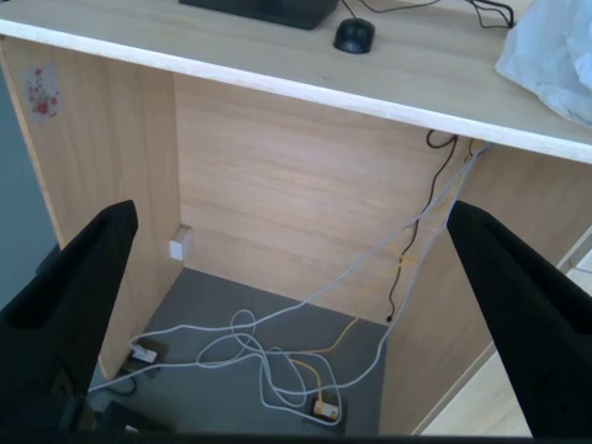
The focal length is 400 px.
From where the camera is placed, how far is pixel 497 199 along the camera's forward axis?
0.74 meters

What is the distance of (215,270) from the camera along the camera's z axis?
4.356 feet

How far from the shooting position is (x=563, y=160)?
0.58 m

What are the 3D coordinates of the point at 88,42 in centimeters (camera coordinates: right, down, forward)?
(-23.5, -20.3, 44.3)

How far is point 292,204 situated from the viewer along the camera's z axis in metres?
1.10

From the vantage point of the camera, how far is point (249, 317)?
49.39 inches

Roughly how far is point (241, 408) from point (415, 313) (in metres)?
0.52

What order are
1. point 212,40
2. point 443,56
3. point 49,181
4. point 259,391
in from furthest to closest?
1. point 259,391
2. point 49,181
3. point 443,56
4. point 212,40

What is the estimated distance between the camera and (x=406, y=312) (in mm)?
1113

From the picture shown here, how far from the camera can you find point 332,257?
1.19 m

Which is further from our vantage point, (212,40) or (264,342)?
(264,342)

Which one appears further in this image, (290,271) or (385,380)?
(290,271)

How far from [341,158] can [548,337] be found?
91.7cm

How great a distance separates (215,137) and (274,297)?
56.4cm

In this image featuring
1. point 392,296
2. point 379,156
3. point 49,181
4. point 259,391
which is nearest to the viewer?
point 49,181

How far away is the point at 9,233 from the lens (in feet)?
4.48

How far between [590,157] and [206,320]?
1.06 metres

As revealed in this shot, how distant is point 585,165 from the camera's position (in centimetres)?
52.7

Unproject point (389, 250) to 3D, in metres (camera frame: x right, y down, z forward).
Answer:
(0.251, 0.080, 1.125)

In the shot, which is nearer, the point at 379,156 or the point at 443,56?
the point at 443,56

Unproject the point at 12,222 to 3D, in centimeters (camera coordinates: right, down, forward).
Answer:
(-103.1, 0.2, 139.8)

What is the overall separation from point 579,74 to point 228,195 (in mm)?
852

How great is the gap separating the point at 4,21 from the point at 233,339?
3.161 ft
